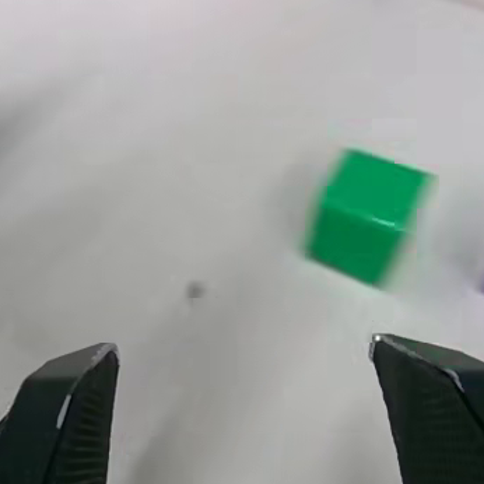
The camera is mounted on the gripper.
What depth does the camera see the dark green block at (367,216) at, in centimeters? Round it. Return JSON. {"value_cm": 16}
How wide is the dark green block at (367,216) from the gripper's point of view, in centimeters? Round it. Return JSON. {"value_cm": 3}
